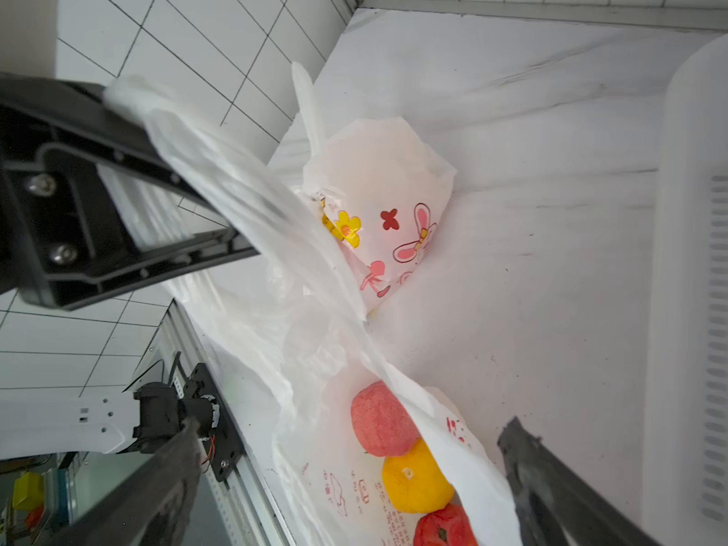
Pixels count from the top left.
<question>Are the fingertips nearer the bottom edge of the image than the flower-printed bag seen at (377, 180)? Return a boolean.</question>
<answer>True.</answer>
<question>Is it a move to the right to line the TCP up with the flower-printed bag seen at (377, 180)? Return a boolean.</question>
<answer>True</answer>
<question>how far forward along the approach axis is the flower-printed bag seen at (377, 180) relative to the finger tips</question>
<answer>27.3 cm.</answer>
